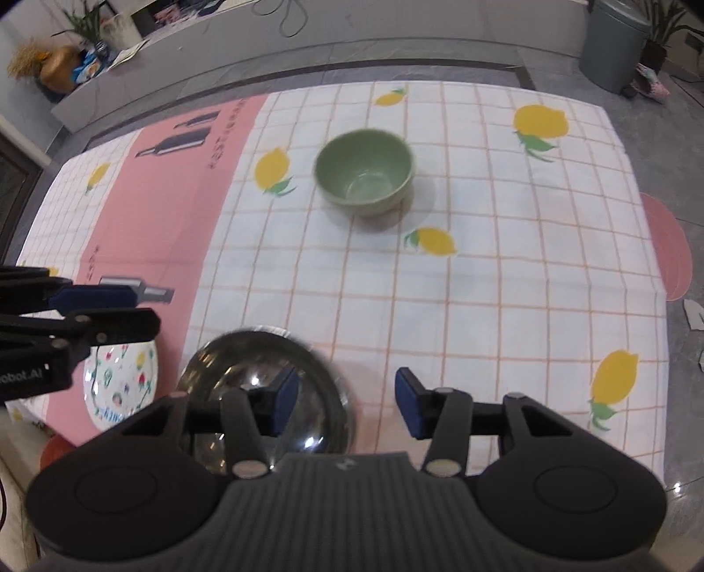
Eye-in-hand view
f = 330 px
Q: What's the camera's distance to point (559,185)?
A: about 30.8 centimeters
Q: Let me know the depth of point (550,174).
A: about 31.4 centimeters
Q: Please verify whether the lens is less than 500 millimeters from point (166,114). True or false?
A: false
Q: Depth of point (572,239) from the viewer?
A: about 28.6 centimeters
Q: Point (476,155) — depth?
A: about 33.9 centimeters
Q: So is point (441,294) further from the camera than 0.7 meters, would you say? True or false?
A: false
